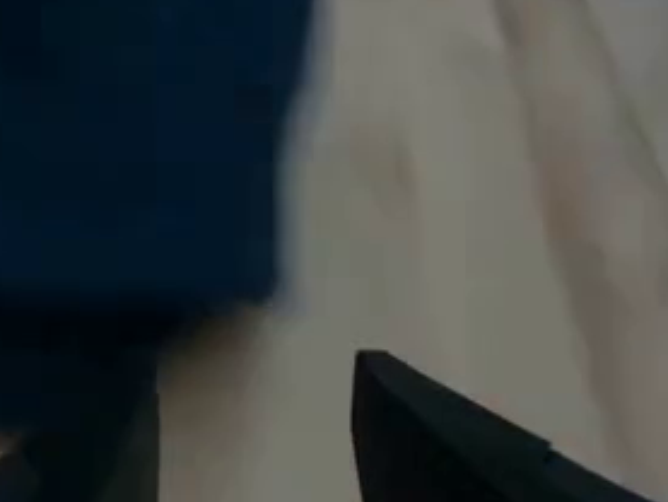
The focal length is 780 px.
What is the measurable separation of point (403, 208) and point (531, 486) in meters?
0.182

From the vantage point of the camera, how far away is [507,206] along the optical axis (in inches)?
10.37

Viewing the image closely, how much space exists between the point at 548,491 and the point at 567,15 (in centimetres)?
32.5

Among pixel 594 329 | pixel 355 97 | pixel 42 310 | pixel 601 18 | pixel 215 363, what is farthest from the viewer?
pixel 601 18

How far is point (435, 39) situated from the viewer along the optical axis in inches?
12.70

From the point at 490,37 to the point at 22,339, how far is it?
0.783 feet

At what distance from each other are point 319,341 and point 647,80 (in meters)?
0.204

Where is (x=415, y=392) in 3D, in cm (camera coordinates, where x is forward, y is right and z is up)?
(9.4, 0.9, -1.6)

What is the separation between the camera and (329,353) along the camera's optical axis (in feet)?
0.678

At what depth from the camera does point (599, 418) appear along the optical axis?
0.706 ft

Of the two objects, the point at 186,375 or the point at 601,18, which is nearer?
the point at 186,375

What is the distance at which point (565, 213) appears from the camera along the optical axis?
269 mm

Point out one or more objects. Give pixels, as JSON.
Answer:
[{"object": "navy cloth", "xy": [30, 131]}]

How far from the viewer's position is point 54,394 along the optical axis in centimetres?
16.6

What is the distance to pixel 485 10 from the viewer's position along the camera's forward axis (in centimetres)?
34.6

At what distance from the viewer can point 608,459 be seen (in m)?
0.207

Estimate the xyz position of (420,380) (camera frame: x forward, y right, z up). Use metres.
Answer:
(0.099, 0.010, -0.016)

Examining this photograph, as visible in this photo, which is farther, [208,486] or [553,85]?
[553,85]
